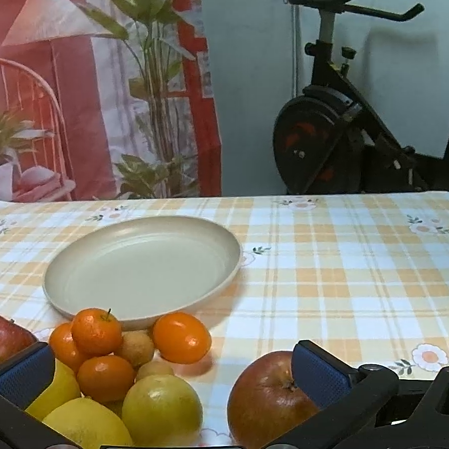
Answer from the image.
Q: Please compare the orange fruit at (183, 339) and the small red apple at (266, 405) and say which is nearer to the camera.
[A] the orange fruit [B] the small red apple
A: B
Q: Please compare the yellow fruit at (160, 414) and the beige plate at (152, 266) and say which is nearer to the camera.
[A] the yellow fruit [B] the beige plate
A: A
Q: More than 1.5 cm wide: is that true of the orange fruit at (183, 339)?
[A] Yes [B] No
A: A
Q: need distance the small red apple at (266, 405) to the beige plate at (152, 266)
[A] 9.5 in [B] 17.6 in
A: A
